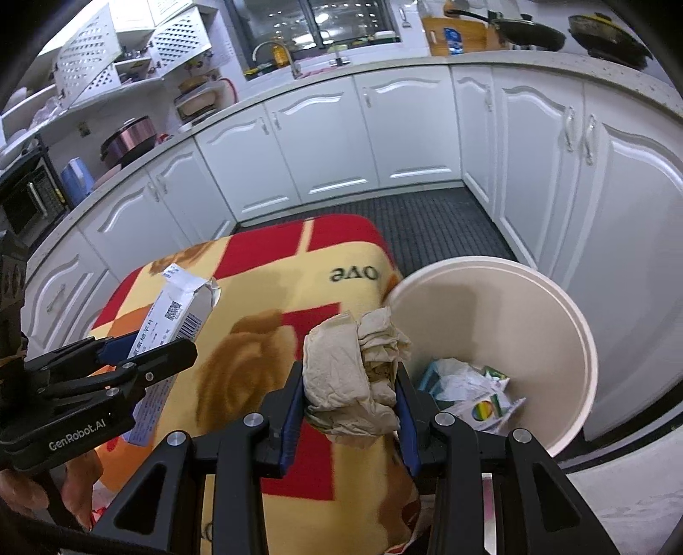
how far away is the wad located at (x=354, y=375) from point (x=523, y=138)
roughly 83.9 cm
Check whether the distance from the camera to the box located at (x=171, y=329) exceeds 5.8 cm.
yes
Is the wad located at (x=354, y=375) less than 14 cm from the camera?
yes
